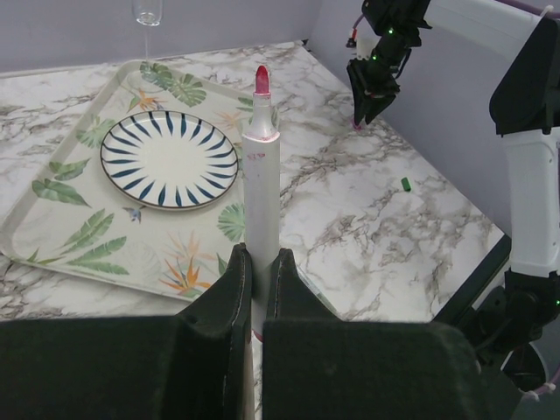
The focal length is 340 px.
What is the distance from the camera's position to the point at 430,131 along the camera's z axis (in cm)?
81.0

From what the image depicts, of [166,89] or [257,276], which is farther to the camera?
[166,89]

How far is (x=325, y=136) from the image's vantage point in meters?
0.717

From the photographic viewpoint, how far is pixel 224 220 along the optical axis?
1.676ft

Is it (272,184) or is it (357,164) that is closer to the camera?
(272,184)

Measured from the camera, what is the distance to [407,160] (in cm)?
76.2

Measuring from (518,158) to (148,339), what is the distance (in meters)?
0.537

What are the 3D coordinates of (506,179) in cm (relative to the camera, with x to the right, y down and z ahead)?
(47.9, -7.4, 72.7)

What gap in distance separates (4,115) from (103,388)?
638mm

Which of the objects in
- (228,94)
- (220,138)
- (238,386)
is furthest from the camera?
(228,94)

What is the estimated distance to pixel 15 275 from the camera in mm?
386

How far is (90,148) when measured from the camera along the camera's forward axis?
511 millimetres

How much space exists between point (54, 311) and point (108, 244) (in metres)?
0.096

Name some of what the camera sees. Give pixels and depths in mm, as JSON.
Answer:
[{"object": "white pen", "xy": [261, 175], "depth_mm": 111}]

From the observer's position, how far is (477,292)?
1.966 ft

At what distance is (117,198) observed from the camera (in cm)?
47.6

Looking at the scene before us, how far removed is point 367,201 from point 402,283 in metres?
0.166

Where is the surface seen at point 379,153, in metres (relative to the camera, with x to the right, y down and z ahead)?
(0.211, -0.132, 0.745)
